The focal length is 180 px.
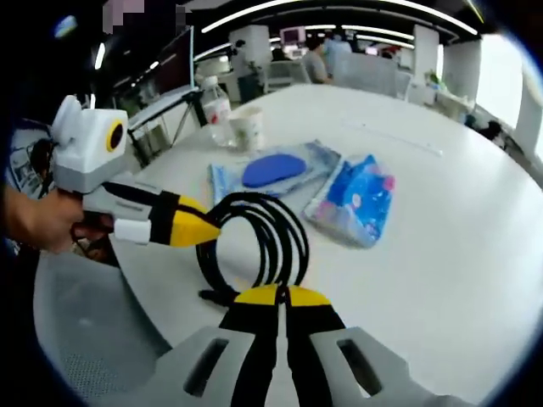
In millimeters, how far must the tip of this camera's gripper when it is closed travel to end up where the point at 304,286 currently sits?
56

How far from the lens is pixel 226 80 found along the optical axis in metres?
3.27

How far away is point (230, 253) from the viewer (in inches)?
8.32

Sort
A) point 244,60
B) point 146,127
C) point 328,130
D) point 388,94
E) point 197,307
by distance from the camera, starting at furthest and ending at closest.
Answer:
point 244,60 > point 146,127 > point 388,94 > point 328,130 > point 197,307

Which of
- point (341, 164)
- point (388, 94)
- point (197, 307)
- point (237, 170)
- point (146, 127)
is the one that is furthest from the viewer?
point (146, 127)

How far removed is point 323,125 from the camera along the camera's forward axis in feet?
1.42

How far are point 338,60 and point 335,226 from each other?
1.25 metres

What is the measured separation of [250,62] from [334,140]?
355.8 cm

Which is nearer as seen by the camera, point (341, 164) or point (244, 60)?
point (341, 164)

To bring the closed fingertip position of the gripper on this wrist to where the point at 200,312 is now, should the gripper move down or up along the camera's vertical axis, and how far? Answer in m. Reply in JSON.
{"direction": "down", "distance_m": 0.063}

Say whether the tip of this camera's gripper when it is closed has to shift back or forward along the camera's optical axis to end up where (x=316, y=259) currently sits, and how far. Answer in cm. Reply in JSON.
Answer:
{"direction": "forward", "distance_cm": 6.5}

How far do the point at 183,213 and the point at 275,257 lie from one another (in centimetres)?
8.5

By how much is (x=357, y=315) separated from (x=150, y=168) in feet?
1.88

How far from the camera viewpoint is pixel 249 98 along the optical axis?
308.7 centimetres

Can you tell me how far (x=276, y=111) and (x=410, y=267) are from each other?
581 millimetres

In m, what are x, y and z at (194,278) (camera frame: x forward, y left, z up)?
(0.190, 0.104, -0.088)

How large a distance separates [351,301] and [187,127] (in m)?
1.77

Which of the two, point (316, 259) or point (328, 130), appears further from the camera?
point (328, 130)

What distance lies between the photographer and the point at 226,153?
15.04 inches

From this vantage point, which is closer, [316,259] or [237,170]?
[316,259]

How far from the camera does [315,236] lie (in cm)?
21.4

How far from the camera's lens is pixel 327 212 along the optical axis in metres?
0.20

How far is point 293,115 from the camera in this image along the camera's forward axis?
0.50m

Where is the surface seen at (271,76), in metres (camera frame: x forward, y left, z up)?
(2.284, 0.121, 2.031)

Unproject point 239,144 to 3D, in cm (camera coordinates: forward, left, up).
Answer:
(36.8, 8.7, 13.4)

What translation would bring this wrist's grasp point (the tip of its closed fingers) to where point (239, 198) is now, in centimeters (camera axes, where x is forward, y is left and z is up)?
(2.6, 4.6, 6.2)

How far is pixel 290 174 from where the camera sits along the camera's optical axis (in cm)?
28.5
